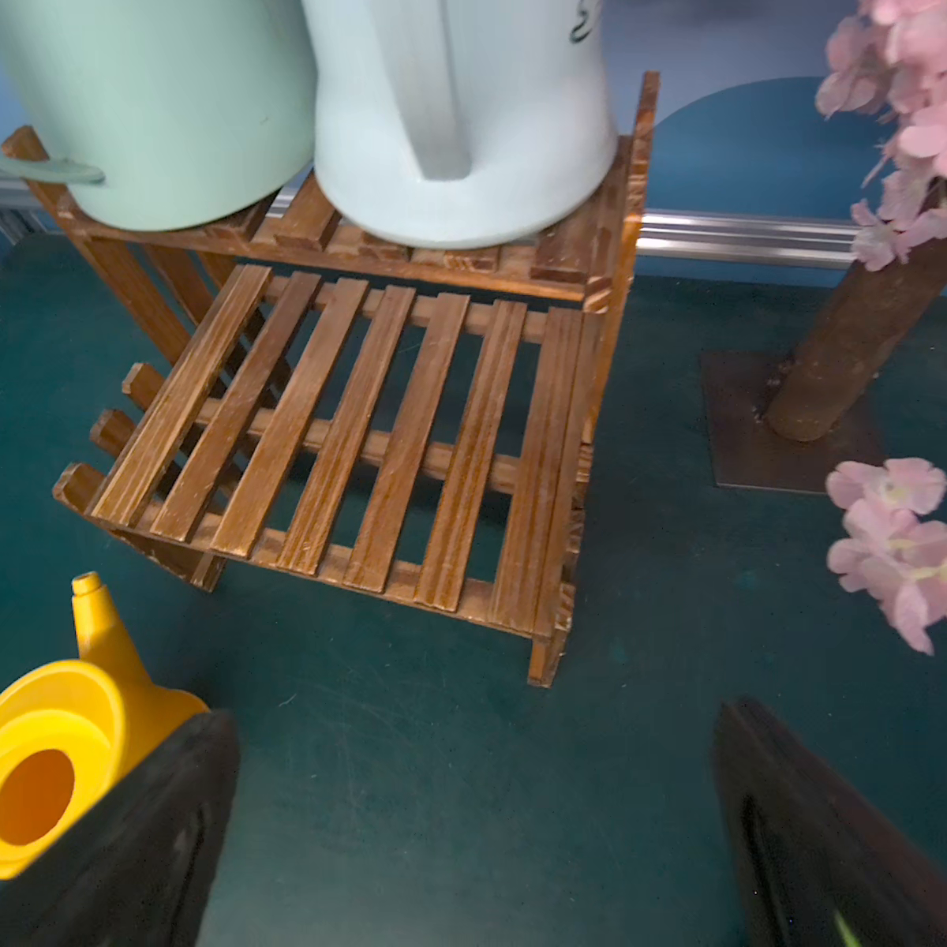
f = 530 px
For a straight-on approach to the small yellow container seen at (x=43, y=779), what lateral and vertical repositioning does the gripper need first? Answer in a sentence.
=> You point straight at the small yellow container seen at (x=43, y=779) after moving 23.5 centimetres to the left and 20.2 centimetres down.
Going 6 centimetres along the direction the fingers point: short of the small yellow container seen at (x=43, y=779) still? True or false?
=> true
